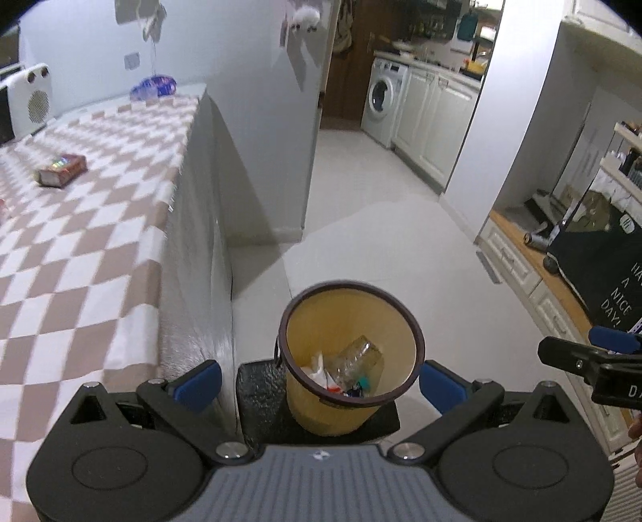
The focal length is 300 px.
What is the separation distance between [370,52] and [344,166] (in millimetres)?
1621

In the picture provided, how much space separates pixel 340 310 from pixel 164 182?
0.414 metres

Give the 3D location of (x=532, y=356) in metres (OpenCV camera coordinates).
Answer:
(0.996, 0.298, 1.126)

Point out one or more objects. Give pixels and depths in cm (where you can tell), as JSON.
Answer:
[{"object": "table", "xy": [100, 249], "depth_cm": 20.4}, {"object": "clear plastic bottle", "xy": [359, 355]}, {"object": "purple packet", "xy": [155, 86], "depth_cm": 53.2}, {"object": "yellow waste bin", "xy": [341, 317], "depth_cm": 60.6}, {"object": "black block", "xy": [261, 398], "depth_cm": 65.6}, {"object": "white heater", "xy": [32, 102]}]

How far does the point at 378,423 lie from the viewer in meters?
0.649

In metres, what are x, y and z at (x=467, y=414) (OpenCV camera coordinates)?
(0.041, 0.034, 0.072)

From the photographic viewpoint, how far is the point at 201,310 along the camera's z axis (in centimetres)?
45.6

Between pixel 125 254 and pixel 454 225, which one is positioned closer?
pixel 125 254

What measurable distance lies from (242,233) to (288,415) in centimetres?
88.9

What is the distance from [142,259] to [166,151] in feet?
0.746

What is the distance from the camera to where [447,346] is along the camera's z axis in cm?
111.9

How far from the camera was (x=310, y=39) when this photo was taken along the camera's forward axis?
28.82 inches

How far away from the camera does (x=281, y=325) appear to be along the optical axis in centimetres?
47.0

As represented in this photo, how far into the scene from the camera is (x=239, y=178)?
3.574 ft

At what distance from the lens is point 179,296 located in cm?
26.1

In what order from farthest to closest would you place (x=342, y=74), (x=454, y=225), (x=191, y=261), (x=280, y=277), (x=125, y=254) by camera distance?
(x=342, y=74) → (x=454, y=225) → (x=280, y=277) → (x=191, y=261) → (x=125, y=254)

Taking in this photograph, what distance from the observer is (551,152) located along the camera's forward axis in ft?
3.873

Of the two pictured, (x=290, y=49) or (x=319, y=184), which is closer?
(x=290, y=49)
